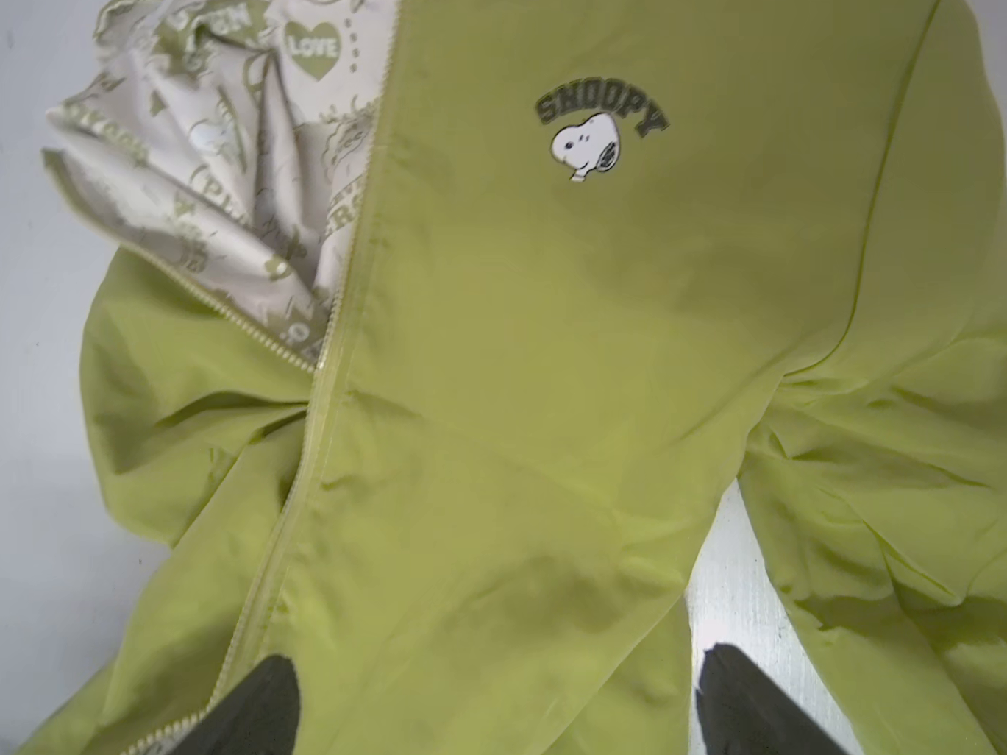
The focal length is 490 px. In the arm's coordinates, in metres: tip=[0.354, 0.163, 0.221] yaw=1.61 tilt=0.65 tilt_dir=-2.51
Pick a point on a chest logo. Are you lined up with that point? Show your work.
Chest logo: pixel (597, 137)
Going straight down, the gripper lands at: (586, 531)
Error right in the image ≈ 0.012 m
Error up in the image ≈ 0.166 m
Image right, in the arm's axes = (cos(yaw), sin(yaw)) = (cos(1.61), sin(1.61)) = (-0.039, 0.999)
Image up, in the arm's axes = (-sin(yaw), cos(yaw)) = (-0.999, -0.039)
Move = error right × image right + error up × image up = 0.012 × (-0.039, 0.999) + 0.166 × (-0.999, -0.039) = (-0.166, 0.006) m
Goal = tip + move = (0.354, 0.163) + (-0.166, 0.006) = (0.188, 0.169) m
Distance to move = √((-0.166)² + 0.006²) = 0.166 m
Lined up (within 0.02 m)? 0.166 ≥ 0.02, so no
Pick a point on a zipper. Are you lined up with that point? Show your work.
Zipper: pixel (294, 492)
Going straight down, the gripper lands at: (586, 531)
Error right in the image ≈ -0.126 m
Error up in the image ≈ 0.017 m
Image right, in the arm's axes = (cos(yaw), sin(yaw)) = (cos(1.61), sin(1.61)) = (-0.039, 0.999)
Image up, in the arm's axes = (-sin(yaw), cos(yaw)) = (-0.999, -0.039)
Move = error right × image right + error up × image up = -0.126 × (-0.039, 0.999) + 0.017 × (-0.999, -0.039) = (-0.012, -0.127) m
Goal = tip + move = (0.354, 0.163) + (-0.012, -0.127) = (0.342, 0.036) m
Distance to move = √((-0.012)² + (-0.127)²) = 0.128 m
Lined up (within 0.02 m)? 0.128 ≥ 0.02, so no
